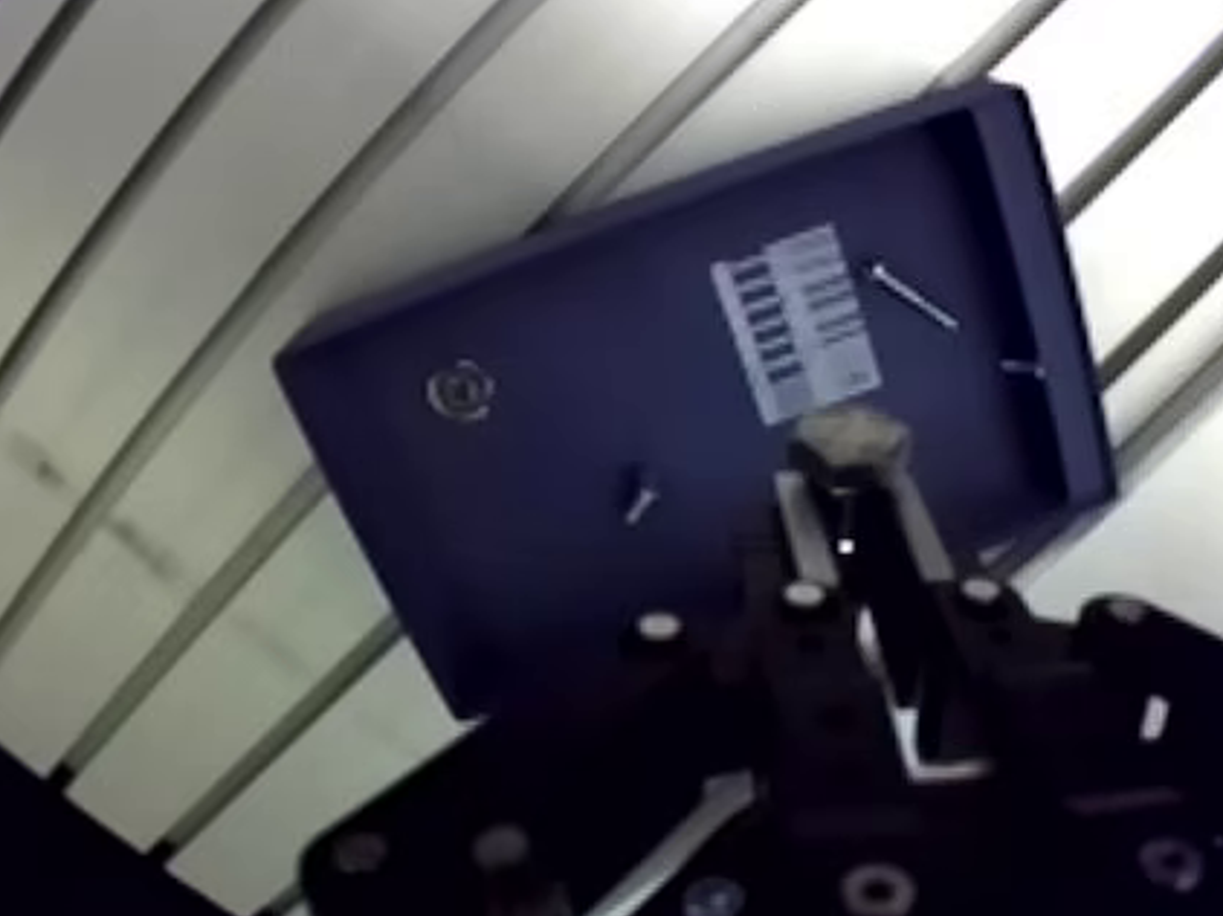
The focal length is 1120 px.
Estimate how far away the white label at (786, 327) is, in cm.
31.5
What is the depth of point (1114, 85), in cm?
29.1
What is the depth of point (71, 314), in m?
0.308
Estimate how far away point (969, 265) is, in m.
0.304
